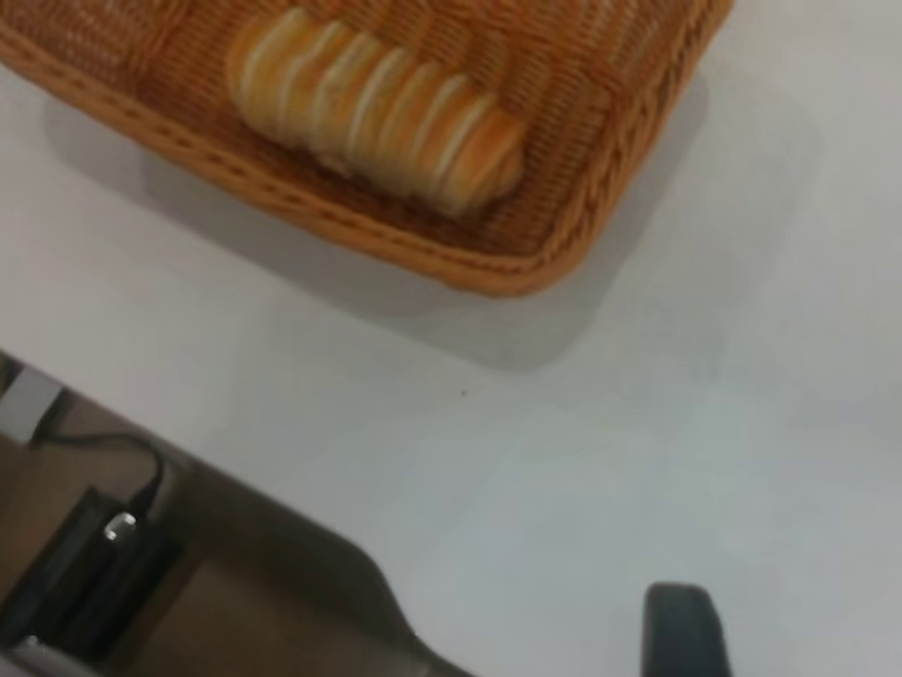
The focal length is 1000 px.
Q1. Scanning sideways across the image, starting from which edge, left or right, would the wicker turn up sooner?
A1. Right.

Q2. Turning the image 90 degrees clockwise, in which half would the wicker land, top or bottom?
A2. Bottom.

